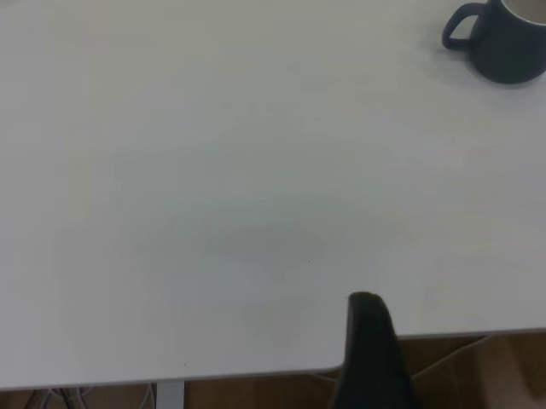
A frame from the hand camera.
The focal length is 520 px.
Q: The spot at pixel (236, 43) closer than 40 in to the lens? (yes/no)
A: Yes
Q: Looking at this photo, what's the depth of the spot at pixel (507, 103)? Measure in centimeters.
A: Depth: 55.6 cm.
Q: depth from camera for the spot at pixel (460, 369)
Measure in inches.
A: Roughly 53.0 in from the viewpoint.
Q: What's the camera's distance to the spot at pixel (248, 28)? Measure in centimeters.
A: The camera is 60.0 cm from the spot at pixel (248, 28).
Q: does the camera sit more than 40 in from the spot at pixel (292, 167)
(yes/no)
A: No
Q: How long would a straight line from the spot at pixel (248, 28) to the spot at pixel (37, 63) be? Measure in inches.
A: roughly 9.2 in
